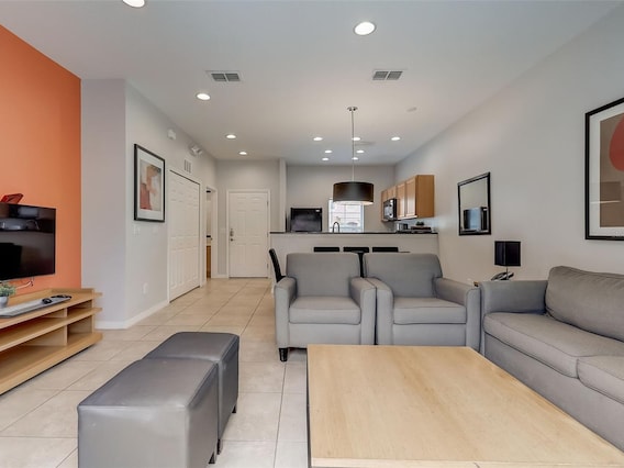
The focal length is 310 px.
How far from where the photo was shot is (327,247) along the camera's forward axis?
5208 millimetres

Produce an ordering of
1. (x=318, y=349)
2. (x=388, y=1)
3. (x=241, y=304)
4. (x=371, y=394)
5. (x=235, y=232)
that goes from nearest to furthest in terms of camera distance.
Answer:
(x=371, y=394), (x=318, y=349), (x=388, y=1), (x=241, y=304), (x=235, y=232)

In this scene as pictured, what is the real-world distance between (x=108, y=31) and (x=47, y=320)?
2515mm

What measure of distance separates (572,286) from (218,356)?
7.92 ft

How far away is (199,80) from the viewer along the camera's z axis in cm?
342

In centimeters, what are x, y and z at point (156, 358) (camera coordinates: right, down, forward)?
(-79, 63, 154)

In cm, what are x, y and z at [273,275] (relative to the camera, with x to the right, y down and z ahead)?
(-71, 74, 551)

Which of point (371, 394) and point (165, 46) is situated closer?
point (371, 394)

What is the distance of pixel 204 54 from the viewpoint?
2.92m

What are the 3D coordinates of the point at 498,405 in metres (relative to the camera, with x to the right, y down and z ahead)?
(0.74, 0.69, 1.28)

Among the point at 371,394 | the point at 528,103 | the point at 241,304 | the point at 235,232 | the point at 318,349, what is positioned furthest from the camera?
the point at 235,232

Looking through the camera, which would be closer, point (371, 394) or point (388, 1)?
point (371, 394)

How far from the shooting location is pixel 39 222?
2.63m

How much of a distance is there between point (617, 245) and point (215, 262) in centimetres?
667

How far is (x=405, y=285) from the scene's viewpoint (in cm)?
324

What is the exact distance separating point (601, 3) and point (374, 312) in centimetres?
285

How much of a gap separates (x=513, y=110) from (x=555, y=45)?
73 cm

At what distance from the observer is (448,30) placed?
8.66 ft

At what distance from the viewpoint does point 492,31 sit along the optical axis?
105 inches

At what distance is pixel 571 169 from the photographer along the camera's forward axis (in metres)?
2.78

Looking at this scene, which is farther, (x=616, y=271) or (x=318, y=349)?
(x=616, y=271)

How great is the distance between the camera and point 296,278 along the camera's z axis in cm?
322

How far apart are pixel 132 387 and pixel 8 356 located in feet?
6.69
